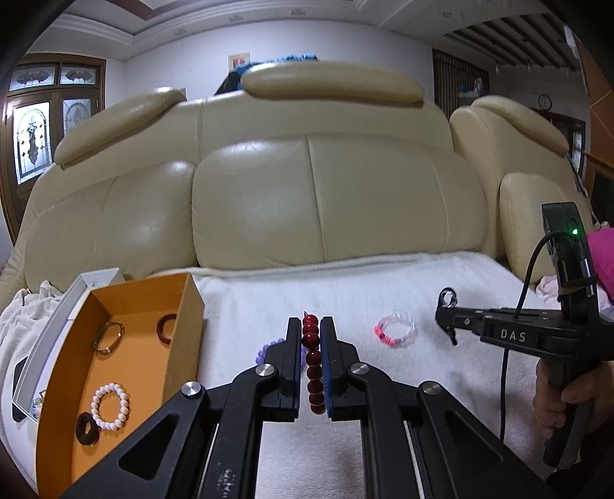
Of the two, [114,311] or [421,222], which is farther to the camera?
[421,222]

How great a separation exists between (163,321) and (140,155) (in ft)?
1.561

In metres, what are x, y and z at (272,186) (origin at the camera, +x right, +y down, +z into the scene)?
(-0.060, -0.137, 0.403)

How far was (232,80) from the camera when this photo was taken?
0.677 m

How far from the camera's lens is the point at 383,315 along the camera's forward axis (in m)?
0.298

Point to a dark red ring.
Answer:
[166,328]

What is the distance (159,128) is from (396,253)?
2.181ft

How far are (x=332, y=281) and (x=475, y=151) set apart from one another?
23.15 inches

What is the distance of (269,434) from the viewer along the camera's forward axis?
0.171m

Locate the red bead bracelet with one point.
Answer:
(312, 359)

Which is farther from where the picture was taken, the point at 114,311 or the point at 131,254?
the point at 131,254

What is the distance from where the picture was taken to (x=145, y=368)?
218 millimetres

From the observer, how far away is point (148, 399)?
0.607 ft

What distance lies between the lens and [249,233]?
0.404m

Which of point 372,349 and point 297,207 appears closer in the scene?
point 372,349

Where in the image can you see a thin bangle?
[108,337]

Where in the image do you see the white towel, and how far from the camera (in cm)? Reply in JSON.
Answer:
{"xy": [384, 292], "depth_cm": 34.0}

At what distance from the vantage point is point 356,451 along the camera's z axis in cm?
15.2

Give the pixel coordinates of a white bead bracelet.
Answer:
(109, 406)

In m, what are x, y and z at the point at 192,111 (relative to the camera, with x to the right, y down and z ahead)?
(-0.301, -0.403, 0.479)

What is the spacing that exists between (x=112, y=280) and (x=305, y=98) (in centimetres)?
59.0

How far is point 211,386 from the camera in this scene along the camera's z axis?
0.211m
